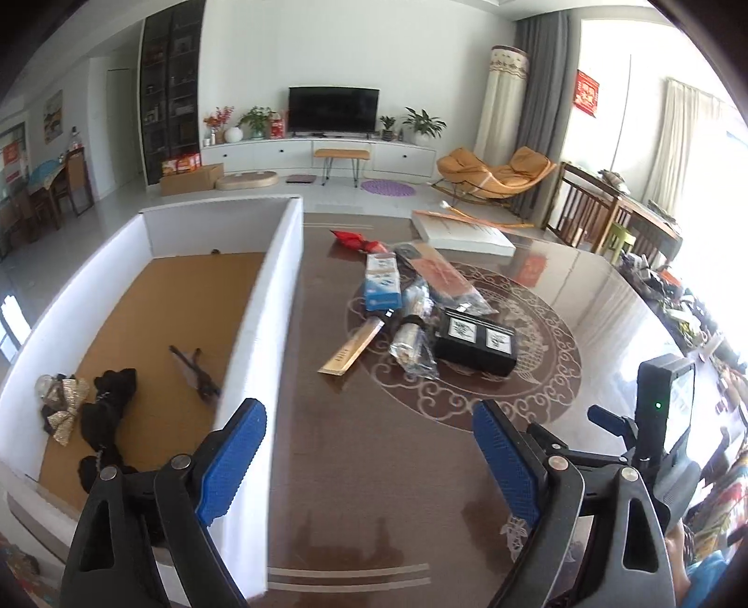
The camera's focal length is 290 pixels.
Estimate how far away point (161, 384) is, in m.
0.25
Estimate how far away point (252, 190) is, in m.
2.27
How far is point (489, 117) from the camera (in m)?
2.14
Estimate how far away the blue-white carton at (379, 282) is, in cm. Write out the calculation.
Real size ≈ 4.6 cm
Opposite edges: (363, 283), (400, 281)
Size in pixels = √((400 − 363)² + (283 − 281)²) = 37 px
Distance from the camera = focal length × real size / size in pixels = 290 × 4.6 / 37 = 36.1 cm
